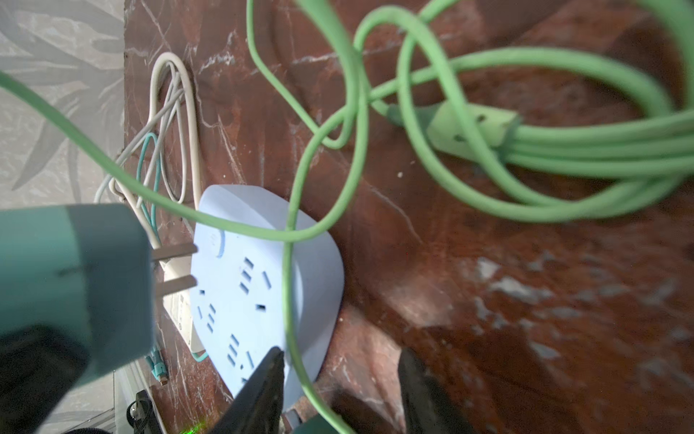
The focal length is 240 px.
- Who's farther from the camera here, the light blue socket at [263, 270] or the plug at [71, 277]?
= light blue socket
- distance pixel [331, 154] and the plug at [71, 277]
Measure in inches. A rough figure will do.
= 4
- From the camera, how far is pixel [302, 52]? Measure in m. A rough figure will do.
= 0.12
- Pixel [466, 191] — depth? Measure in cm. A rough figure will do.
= 7
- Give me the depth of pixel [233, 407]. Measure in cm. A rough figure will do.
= 6
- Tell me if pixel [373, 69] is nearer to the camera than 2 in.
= No.
